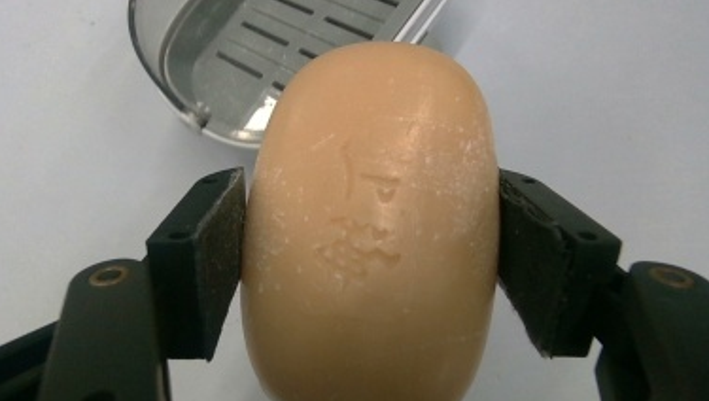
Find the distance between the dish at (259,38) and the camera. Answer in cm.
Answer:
15.7
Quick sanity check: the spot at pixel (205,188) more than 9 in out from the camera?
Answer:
no
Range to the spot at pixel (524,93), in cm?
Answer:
19.1
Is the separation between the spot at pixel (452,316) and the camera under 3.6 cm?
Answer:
no
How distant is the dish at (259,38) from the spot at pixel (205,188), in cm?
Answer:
8.8
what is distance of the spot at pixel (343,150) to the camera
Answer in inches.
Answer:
3.4
